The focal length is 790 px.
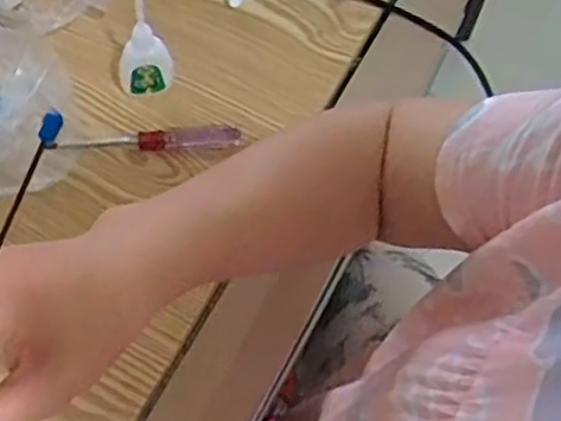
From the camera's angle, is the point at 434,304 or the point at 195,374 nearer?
the point at 434,304

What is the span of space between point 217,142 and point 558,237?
0.316m

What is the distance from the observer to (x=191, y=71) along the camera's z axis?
0.644 meters

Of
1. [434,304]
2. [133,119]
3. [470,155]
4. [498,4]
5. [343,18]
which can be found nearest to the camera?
[470,155]

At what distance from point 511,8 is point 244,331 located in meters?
1.151

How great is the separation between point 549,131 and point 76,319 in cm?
22.0

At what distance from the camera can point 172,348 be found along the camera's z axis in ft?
1.806

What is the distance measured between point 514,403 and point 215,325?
255 millimetres

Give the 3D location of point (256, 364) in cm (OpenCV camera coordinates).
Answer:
(-1.8, 10.5, 55.6)

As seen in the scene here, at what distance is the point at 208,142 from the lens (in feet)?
2.004

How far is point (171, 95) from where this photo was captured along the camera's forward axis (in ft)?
2.065

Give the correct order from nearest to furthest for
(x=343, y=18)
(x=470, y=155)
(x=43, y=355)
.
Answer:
(x=43, y=355) < (x=470, y=155) < (x=343, y=18)

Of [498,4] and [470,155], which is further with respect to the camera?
[498,4]

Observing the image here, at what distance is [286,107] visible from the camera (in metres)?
0.647

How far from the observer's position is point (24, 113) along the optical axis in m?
0.580

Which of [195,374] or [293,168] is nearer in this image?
[293,168]

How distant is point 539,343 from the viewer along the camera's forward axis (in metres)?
0.338

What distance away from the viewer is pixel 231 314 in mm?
554

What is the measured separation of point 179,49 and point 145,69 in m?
0.059

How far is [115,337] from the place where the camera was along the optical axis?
308 mm

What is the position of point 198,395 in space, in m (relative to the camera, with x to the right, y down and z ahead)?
(-0.057, 0.126, 0.550)

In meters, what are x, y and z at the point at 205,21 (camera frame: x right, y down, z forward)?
(-0.064, -0.163, 0.674)

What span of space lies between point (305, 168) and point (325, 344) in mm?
354
